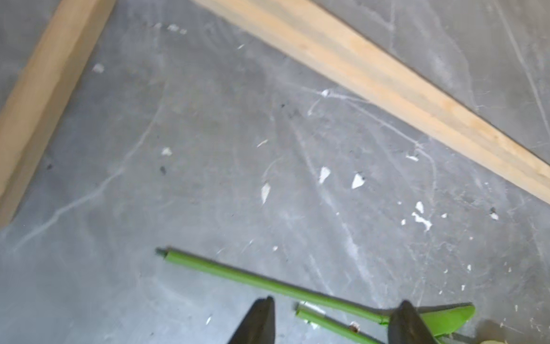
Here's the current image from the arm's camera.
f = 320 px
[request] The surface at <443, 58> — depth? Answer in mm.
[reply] Depth: 264 mm.
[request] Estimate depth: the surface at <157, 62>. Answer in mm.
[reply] Its depth is about 181 mm.
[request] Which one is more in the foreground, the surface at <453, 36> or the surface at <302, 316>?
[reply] The surface at <302, 316> sits closer.
